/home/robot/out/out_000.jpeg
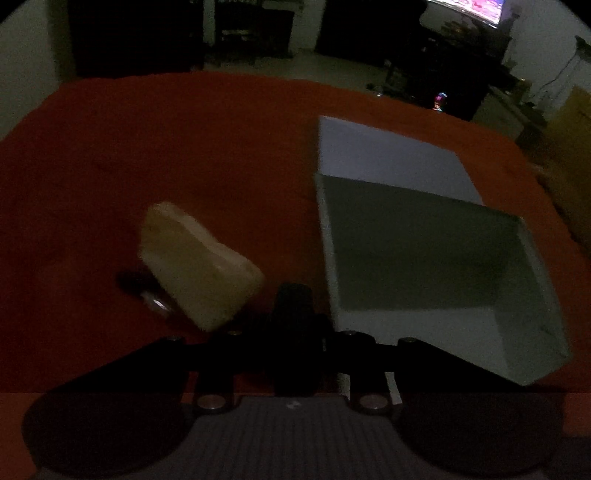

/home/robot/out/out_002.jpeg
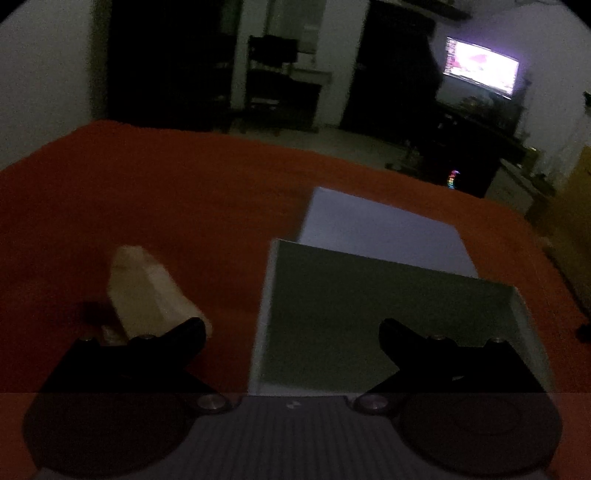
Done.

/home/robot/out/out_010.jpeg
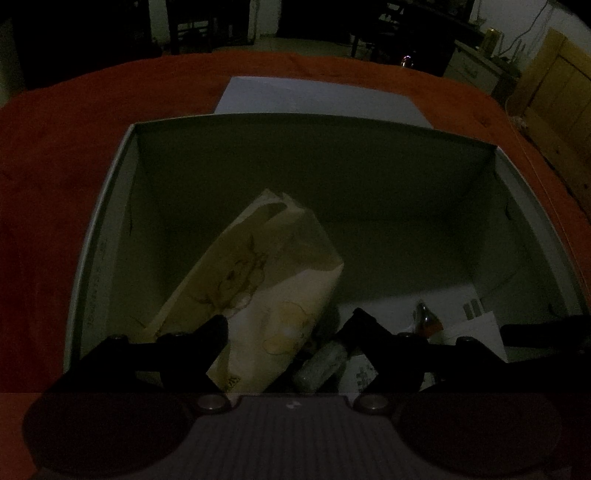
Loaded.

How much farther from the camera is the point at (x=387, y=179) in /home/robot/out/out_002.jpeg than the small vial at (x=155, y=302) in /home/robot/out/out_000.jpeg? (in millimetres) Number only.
500
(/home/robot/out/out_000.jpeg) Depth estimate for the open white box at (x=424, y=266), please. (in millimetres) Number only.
394
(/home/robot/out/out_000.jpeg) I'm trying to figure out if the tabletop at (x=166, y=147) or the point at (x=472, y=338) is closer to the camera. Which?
point at (x=472, y=338)
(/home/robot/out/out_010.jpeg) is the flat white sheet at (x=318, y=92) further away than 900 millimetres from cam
No.
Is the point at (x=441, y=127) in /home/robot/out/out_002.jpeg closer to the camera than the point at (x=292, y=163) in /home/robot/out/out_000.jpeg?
No.
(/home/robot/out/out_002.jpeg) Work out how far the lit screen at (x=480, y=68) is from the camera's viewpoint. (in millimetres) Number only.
1409
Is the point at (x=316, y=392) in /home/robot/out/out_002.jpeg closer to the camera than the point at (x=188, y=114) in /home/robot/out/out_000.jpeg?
Yes.
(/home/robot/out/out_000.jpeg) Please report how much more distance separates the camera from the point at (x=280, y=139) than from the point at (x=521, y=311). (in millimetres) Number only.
230
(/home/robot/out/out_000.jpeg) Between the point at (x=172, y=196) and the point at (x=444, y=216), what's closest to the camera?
point at (x=444, y=216)
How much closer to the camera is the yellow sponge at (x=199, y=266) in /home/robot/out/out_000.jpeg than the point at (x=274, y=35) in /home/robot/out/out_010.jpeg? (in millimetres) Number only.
2281
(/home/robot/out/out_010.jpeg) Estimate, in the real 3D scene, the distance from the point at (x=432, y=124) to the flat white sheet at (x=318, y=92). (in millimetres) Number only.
254
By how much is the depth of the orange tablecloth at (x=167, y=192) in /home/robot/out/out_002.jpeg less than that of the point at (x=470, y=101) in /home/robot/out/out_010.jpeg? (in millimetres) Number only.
106
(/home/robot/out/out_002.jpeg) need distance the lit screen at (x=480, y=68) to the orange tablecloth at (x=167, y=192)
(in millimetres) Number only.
2290
